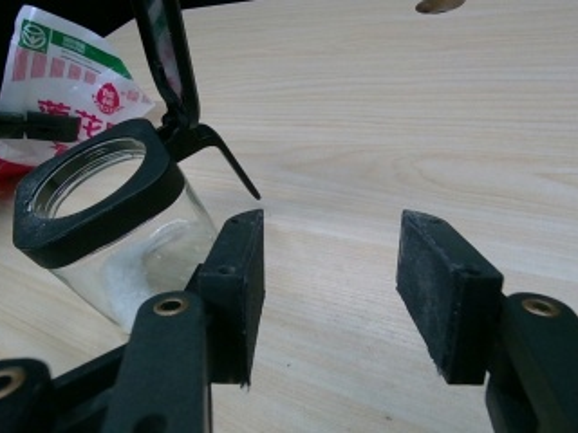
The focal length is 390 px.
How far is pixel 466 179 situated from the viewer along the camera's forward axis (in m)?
0.227

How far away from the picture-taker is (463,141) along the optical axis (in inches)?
9.88

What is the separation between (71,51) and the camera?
327 mm

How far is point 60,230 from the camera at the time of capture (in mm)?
158

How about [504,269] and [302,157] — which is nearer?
[504,269]

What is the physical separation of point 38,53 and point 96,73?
0.044 m

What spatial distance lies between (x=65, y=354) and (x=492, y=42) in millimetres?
387

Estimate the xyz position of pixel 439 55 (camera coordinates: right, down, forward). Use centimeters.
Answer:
(13.0, -13.9, 33.4)

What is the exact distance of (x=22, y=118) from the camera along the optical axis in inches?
12.46

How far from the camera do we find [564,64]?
0.279 meters

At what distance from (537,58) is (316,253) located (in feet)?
0.773

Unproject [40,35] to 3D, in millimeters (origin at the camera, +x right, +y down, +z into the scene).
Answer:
(-193, -141, 309)

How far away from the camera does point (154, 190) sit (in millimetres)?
166

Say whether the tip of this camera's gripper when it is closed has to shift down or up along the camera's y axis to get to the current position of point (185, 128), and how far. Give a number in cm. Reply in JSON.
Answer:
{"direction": "up", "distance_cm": 4.7}

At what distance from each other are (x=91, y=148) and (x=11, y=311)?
0.442 feet

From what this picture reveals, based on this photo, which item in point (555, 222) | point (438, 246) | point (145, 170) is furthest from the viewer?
point (555, 222)

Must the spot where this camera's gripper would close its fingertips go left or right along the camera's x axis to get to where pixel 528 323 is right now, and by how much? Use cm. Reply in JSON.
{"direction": "right", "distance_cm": 2.7}

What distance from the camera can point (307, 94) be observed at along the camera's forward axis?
34.7 cm

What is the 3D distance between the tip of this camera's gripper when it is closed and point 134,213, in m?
0.094

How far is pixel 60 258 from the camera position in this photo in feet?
0.529

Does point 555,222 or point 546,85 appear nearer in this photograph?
point 555,222

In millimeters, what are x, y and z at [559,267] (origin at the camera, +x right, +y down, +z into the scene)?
(124, 24, 175)

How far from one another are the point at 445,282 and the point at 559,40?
330 millimetres

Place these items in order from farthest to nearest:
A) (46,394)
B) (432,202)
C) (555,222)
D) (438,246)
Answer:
(432,202)
(555,222)
(438,246)
(46,394)

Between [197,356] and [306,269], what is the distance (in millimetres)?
159

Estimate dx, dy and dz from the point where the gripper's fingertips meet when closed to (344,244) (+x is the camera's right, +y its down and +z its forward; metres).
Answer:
(0.019, 0.009, 0.107)

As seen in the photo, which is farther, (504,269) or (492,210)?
(492,210)
